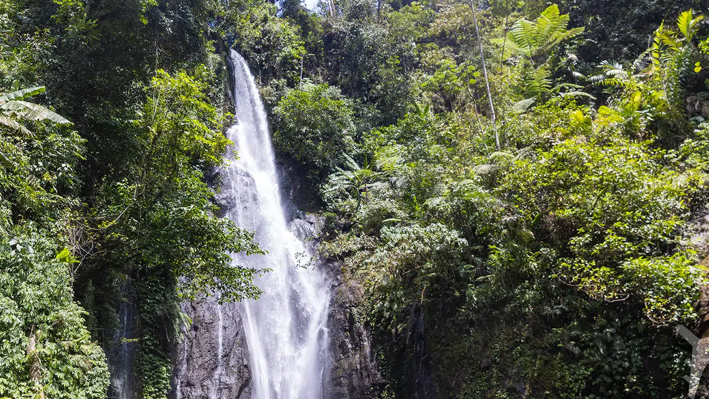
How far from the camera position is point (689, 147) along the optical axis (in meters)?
11.2

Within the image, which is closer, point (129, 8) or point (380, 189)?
point (129, 8)

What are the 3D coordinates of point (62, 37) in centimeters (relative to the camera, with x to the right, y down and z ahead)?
(-733, -406, 1232)

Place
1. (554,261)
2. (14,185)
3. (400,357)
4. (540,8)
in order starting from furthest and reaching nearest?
(540,8), (400,357), (554,261), (14,185)

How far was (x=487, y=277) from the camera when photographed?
1129cm

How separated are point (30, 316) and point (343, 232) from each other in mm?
12684

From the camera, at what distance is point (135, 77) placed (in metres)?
13.2

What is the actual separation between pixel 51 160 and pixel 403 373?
1063 cm

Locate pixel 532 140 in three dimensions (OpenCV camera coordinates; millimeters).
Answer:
(4468, -1460, 13554)

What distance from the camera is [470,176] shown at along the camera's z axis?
43.9 ft

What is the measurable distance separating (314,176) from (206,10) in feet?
26.0

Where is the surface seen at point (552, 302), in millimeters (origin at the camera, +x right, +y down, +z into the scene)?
(3862, 2052, 10348)

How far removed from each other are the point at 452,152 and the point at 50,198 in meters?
10.9

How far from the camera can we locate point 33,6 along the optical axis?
45.5 feet

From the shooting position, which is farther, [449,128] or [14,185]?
[449,128]

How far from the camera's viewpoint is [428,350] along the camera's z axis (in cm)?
1380

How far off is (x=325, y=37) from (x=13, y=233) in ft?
78.4

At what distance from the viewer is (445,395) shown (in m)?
12.6

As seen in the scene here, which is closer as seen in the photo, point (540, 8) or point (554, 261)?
point (554, 261)

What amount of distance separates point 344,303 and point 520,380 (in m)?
7.30

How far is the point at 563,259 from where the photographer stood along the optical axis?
9.83 meters

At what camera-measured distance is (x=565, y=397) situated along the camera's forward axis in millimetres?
9435

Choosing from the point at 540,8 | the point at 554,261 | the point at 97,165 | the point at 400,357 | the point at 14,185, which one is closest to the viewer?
the point at 14,185
